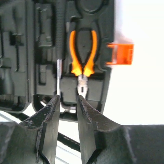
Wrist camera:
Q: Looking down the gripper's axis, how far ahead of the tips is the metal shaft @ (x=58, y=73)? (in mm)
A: 88 mm
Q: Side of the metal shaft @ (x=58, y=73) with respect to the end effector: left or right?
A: left
